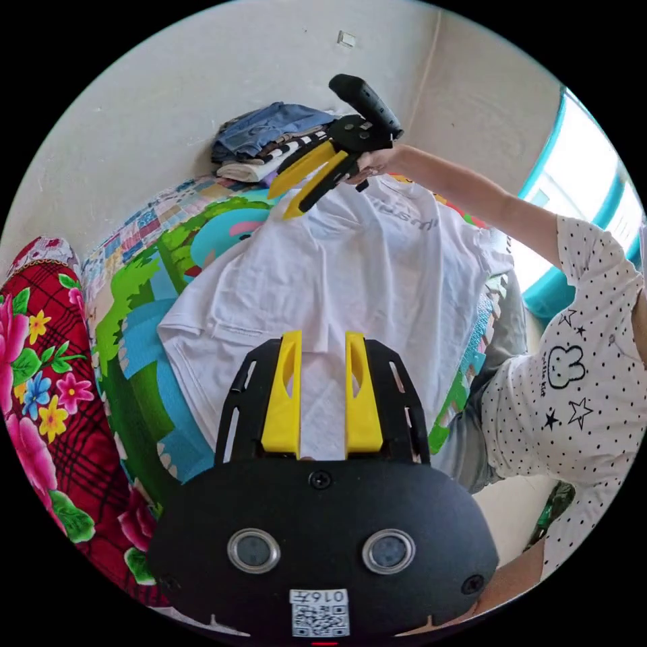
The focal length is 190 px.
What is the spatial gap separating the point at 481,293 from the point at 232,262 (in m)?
0.471

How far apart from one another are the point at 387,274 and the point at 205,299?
0.282 metres

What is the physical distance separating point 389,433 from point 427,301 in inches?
10.55

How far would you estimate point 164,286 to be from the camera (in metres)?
0.256

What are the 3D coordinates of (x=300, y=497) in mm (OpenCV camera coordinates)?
(-7, 47, 41)

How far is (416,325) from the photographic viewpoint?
0.260 metres

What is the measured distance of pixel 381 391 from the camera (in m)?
0.079

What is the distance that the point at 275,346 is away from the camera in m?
0.104

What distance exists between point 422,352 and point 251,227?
0.381 meters

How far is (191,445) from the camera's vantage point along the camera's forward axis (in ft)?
0.534

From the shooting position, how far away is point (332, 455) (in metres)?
0.183

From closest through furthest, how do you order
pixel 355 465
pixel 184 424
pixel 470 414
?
pixel 355 465
pixel 184 424
pixel 470 414

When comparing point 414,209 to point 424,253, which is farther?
point 414,209

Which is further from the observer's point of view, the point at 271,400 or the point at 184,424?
the point at 184,424

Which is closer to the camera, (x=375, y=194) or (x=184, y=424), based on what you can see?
(x=184, y=424)

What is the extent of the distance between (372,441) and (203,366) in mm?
224

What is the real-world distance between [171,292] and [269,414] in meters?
0.313

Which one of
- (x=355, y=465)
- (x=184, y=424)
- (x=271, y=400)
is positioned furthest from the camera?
(x=184, y=424)

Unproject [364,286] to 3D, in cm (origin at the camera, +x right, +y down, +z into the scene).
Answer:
(5.9, -6.6, 28.0)

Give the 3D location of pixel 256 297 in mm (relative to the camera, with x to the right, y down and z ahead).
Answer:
(-97, -46, 254)

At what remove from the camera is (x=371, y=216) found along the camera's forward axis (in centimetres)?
34.4

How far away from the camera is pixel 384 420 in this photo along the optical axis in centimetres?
6.8

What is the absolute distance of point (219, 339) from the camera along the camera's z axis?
0.733 ft
